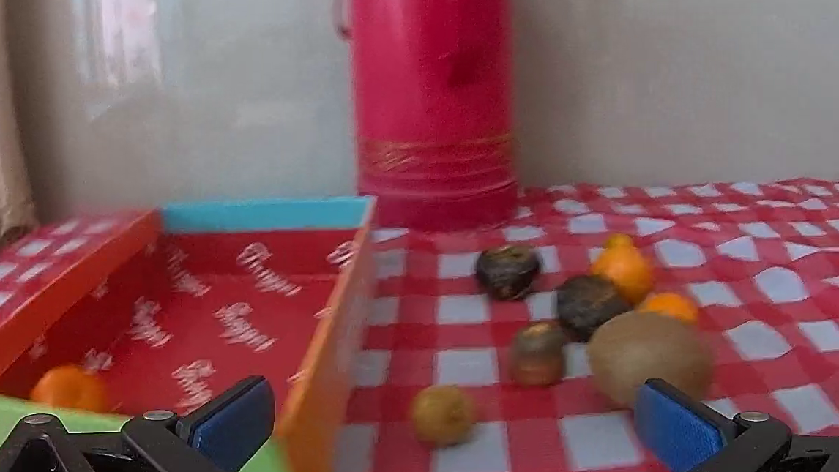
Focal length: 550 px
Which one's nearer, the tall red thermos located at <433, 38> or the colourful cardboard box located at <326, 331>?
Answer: The colourful cardboard box.
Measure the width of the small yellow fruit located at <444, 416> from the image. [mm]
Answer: 27 mm.
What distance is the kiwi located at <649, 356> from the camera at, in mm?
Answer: 221 mm.
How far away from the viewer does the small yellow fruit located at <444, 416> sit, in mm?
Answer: 215 mm.
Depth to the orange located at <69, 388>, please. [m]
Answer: 0.191 m.
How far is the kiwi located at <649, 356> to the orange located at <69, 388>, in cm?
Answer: 25.5 cm.
